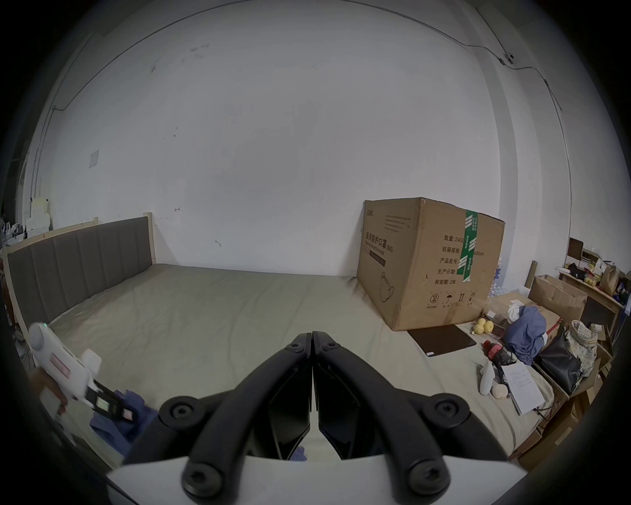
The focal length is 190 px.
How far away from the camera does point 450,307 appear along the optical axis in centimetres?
62.8

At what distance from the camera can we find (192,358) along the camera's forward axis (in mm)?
403

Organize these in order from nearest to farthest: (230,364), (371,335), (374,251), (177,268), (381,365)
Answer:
(230,364) < (381,365) < (371,335) < (374,251) < (177,268)

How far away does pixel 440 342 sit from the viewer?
0.546 metres

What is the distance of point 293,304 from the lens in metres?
0.794

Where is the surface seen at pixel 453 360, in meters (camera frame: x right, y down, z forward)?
(0.463, 0.359, 0.445)

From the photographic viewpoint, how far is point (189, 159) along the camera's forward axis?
37.86 inches

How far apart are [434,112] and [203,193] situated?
1758mm

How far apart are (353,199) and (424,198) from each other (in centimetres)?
61.5

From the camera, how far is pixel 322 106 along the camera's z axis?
94.7 cm

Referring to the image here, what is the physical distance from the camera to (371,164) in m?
1.061

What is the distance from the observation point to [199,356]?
16.45 inches

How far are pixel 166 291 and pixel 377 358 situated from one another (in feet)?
3.208

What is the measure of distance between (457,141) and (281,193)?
4.703 feet

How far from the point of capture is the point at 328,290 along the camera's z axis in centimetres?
96.1

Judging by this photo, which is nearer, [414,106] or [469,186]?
[414,106]

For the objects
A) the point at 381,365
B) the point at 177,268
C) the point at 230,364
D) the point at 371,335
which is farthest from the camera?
the point at 177,268

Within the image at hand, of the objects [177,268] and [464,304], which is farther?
[177,268]

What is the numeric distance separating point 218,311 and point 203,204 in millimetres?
750

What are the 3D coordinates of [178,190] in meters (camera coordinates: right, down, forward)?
(-0.929, -0.425, 1.006)

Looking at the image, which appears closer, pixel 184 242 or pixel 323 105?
pixel 323 105

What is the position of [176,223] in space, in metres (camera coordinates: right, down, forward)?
(-0.961, -0.203, 1.058)

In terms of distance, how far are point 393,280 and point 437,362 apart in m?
0.355
